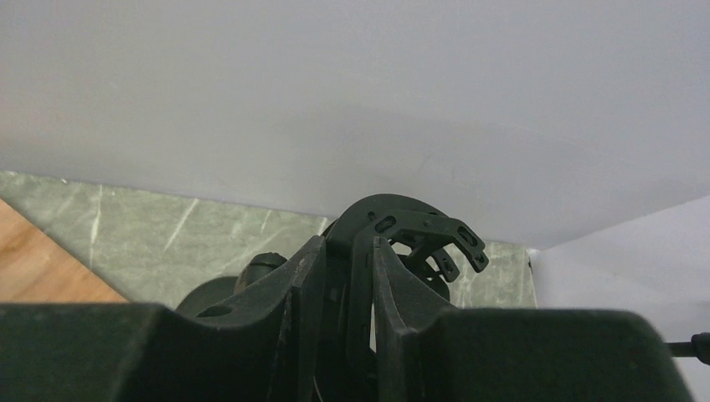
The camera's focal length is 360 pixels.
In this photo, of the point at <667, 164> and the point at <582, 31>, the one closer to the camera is the point at <582, 31>.
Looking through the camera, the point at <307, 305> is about 10 centimetres away.
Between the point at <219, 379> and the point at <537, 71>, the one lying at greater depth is the point at <537, 71>.
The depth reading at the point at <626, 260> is 46 centimetres.
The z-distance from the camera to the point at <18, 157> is 33 centimetres.
